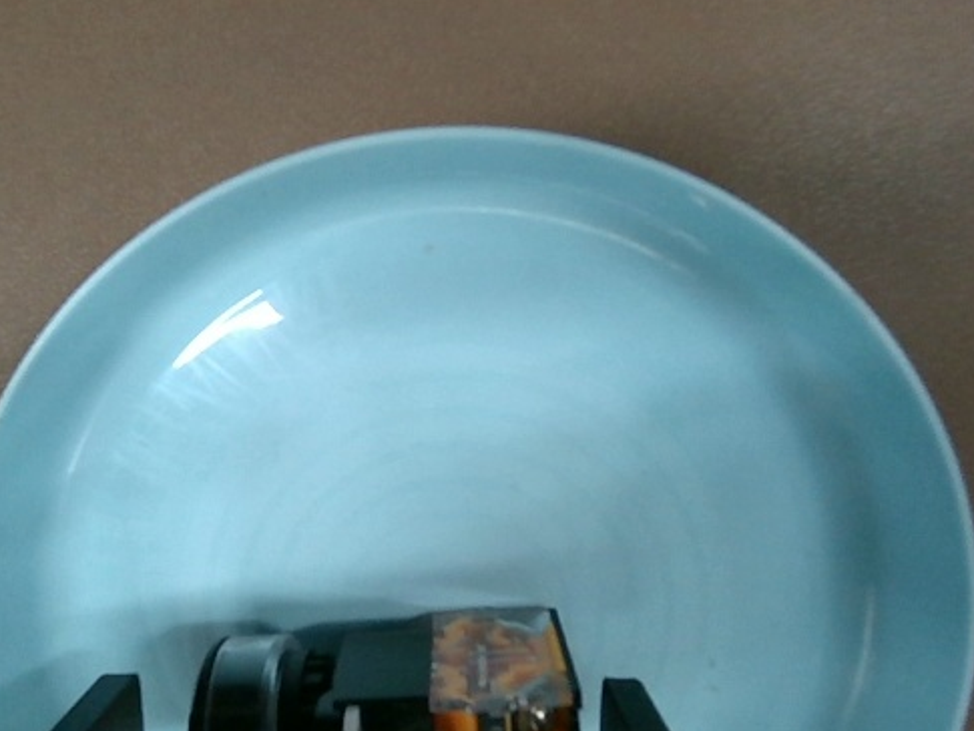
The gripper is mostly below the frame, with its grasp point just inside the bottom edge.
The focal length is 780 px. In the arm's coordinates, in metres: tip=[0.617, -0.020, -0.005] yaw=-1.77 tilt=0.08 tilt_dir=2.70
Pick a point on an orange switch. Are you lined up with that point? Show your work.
Orange switch: pixel (414, 729)
Spot straight below the gripper: (371, 720)
Error right in the picture ≈ 0.011 m
Error up in the picture ≈ 0.018 m
Picture right, in the arm's axes = (cos(yaw), sin(yaw)) = (cos(-1.77), sin(-1.77)) = (-0.198, -0.980)
Picture up, in the arm's axes = (-sin(yaw), cos(yaw)) = (0.980, -0.198)
Move = error right · picture right + error up · picture up = 0.011 · (-0.198, -0.980) + 0.018 · (0.980, -0.198) = (0.015, -0.014) m
Target = tip + move = (0.617, -0.020) + (0.015, -0.014) = (0.632, -0.034) m
Length of the move = √(0.015² + (-0.014)²) = 0.021 m
Lined up (within 0.02 m)? 0.021 ≥ 0.02, so no
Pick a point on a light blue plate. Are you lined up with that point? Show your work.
Light blue plate: pixel (476, 338)
Spot straight below the gripper: (371, 720)
Error right in the picture ≈ 0.022 m
Error up in the picture ≈ 0.081 m
Picture right, in the arm's axes = (cos(yaw), sin(yaw)) = (cos(-1.77), sin(-1.77)) = (-0.198, -0.980)
Picture up, in the arm's axes = (-sin(yaw), cos(yaw)) = (0.980, -0.198)
Move = error right · picture right + error up · picture up = 0.022 · (-0.198, -0.980) + 0.081 · (0.980, -0.198) = (0.075, -0.038) m
Target = tip + move = (0.617, -0.020) + (0.075, -0.038) = (0.692, -0.058) m
Length of the move = √(0.075² + (-0.038)²) = 0.084 m
Lined up (within 0.02 m)? 0.084 ≥ 0.02, so no
